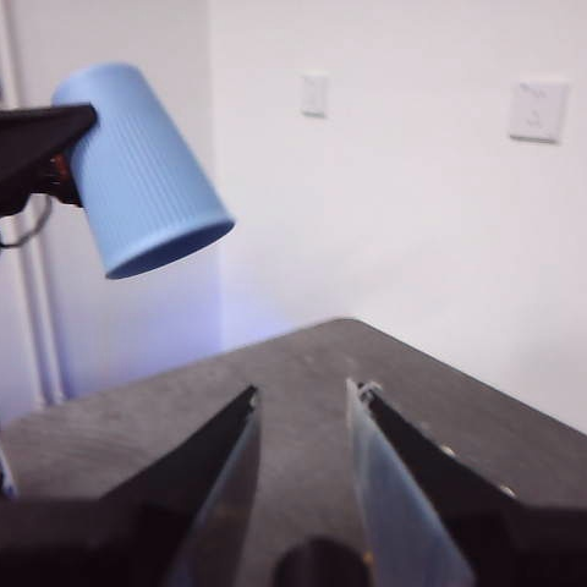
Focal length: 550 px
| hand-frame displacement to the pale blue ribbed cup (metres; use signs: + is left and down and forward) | [+0.080, -0.012, +0.165] |
